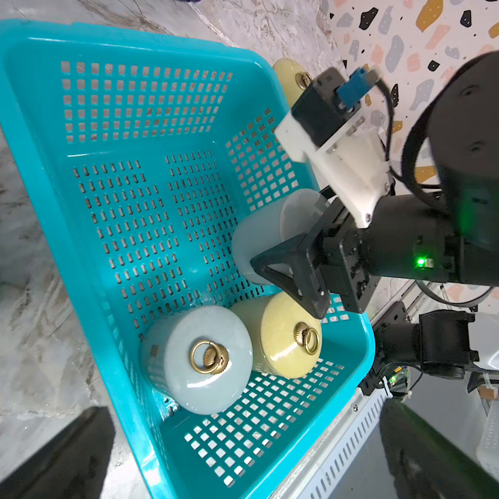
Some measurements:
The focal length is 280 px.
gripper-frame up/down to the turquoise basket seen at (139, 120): 77 mm up.
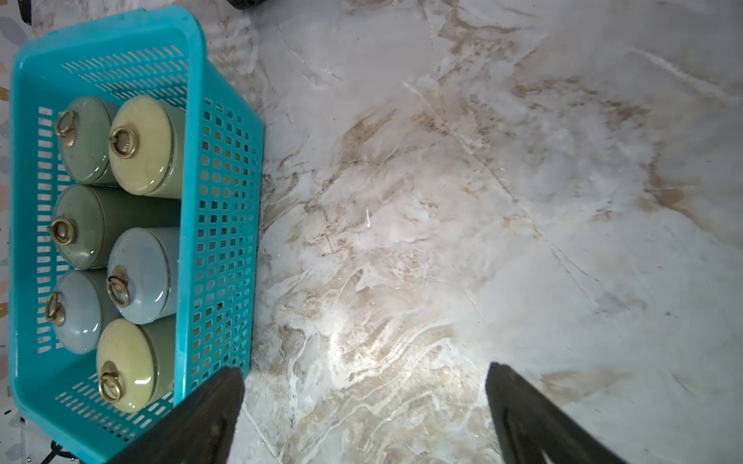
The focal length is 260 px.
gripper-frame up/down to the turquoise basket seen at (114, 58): 111 mm up.
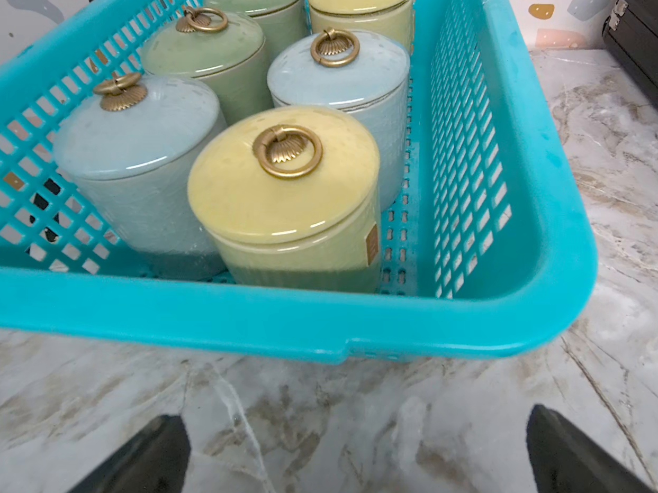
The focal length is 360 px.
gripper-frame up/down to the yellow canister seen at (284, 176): 44 mm up.
